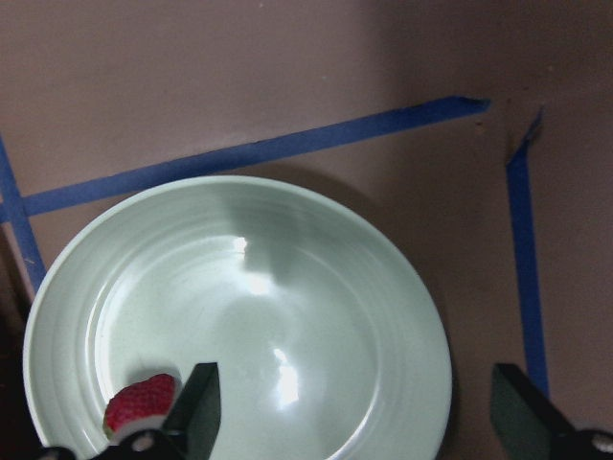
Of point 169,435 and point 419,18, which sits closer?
point 169,435

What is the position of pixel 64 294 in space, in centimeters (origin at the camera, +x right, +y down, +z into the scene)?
(-11.3, 2.9, 20.5)

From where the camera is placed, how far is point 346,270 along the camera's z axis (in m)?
0.21

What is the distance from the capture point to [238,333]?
0.22 metres

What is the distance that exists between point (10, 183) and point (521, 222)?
0.805 feet

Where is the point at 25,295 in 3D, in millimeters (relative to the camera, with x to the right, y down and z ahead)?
(-144, 33, 225)

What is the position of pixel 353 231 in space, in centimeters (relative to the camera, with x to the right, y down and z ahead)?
(1.9, 0.0, 19.3)

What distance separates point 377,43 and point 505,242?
11.0 cm

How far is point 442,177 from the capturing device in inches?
8.13

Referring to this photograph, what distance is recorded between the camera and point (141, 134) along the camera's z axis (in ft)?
0.68

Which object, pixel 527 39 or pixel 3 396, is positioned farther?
pixel 3 396

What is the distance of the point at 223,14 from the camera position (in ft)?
0.64

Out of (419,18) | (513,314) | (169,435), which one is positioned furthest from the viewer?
(513,314)

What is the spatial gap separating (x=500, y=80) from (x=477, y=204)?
0.06 m

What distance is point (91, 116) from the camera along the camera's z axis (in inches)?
8.13

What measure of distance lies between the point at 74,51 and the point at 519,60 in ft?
0.66

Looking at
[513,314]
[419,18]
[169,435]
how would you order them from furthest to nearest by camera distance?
[513,314]
[419,18]
[169,435]

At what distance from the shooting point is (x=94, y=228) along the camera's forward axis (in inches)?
7.55

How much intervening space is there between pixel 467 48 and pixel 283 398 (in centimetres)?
18.9

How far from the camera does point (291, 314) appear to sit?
0.22m

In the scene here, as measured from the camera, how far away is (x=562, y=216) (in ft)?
0.68

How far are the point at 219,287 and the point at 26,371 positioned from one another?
95mm

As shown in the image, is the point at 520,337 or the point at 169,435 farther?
the point at 520,337
